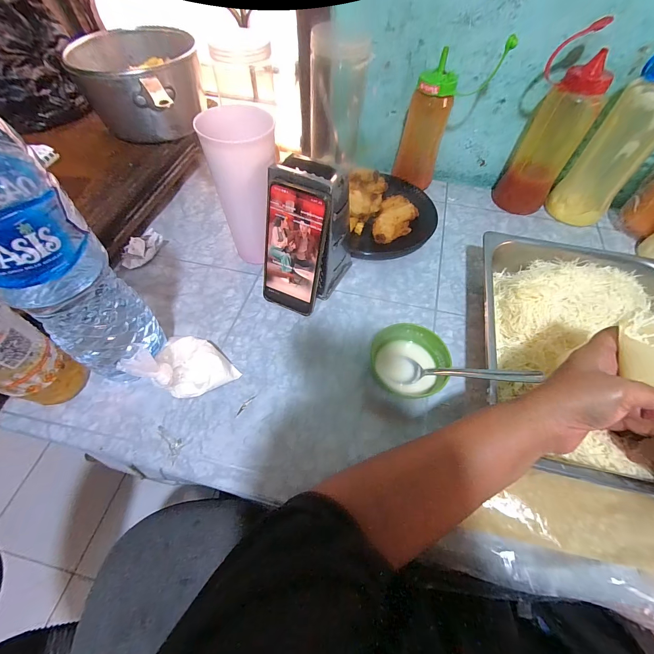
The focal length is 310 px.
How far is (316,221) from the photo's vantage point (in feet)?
1.160

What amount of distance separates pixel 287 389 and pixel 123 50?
0.611 metres

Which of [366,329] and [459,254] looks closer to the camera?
[366,329]

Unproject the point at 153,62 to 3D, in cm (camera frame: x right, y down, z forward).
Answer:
(-28.9, -44.0, 51.4)

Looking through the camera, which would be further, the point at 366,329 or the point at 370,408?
the point at 366,329

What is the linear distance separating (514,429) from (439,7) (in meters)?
0.569

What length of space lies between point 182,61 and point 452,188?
0.503 metres

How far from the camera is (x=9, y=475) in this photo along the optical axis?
3.297 ft

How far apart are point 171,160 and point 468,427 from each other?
0.599m

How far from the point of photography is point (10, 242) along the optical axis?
0.673 ft

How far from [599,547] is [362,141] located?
0.669 metres

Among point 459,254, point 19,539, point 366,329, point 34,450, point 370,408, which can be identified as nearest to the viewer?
point 370,408

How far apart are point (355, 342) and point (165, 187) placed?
0.433 metres

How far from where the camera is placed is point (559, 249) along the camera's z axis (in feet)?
1.455

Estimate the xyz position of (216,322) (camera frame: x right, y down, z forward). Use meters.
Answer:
(-0.154, -0.006, 0.429)

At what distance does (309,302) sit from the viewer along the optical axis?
1.384 ft

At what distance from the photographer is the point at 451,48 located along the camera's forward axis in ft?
1.538

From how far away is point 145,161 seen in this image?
46.6 cm

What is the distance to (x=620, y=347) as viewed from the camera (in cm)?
26.5

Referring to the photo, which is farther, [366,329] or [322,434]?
[366,329]

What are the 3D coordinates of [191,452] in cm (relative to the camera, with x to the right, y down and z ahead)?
(-14.9, 13.8, 33.8)

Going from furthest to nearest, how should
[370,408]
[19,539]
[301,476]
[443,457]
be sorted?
[19,539] > [370,408] > [301,476] > [443,457]

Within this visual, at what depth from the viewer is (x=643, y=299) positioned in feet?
1.396
